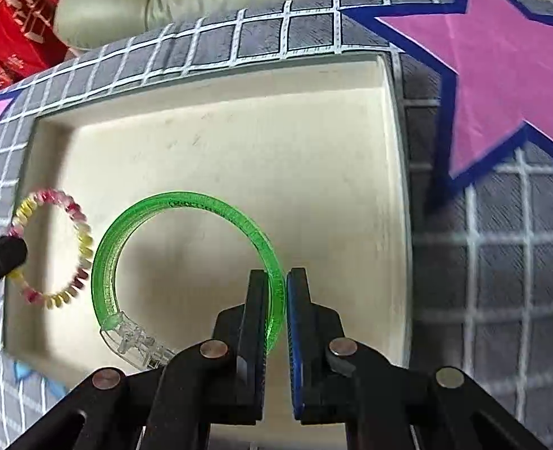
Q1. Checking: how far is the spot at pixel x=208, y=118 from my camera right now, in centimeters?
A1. 23.1

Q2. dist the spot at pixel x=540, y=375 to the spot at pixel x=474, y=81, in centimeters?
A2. 19.2

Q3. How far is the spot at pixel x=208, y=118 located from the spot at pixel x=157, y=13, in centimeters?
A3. 33.2

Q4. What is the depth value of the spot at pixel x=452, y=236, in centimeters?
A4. 17.9

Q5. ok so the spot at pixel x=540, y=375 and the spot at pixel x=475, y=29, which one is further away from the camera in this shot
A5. spot at pixel x=475, y=29

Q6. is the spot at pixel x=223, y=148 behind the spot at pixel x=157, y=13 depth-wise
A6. no

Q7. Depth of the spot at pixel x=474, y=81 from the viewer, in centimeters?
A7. 18.9

